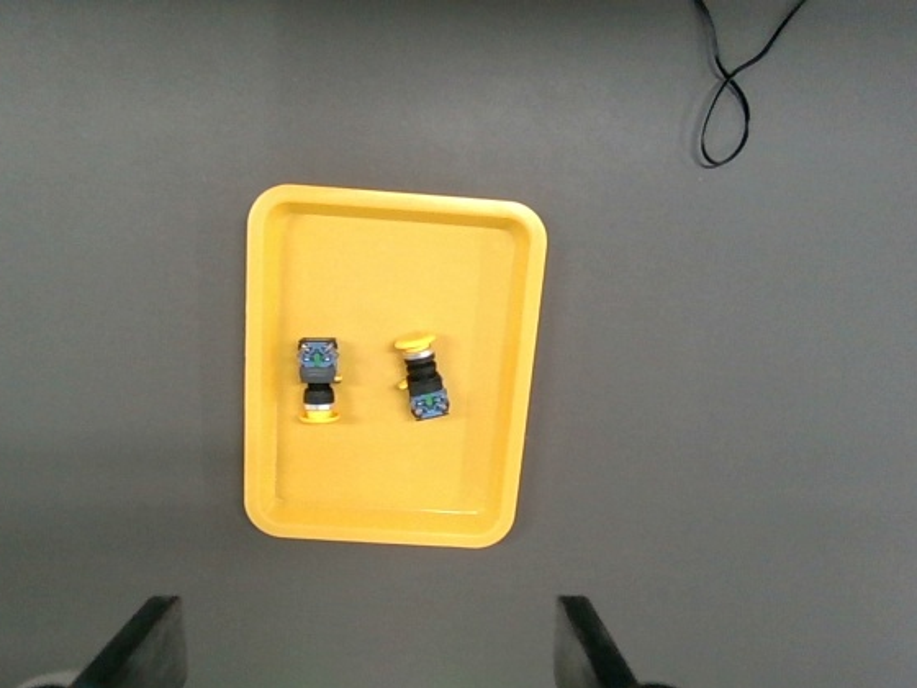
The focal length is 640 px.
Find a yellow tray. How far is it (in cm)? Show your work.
Location: (367, 269)
Endpoints: (375, 541), (400, 193)
Size in the image = √((400 − 375)² + (541 − 193)²) = 349 px
Actual size ≈ 33.4 cm
Depth = focal length × actual size ÷ size in the image = 640 × 33.4 ÷ 349 = 61.2 cm
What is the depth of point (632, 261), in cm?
59.6
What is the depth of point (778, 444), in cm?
64.0
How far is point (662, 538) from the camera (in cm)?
66.4
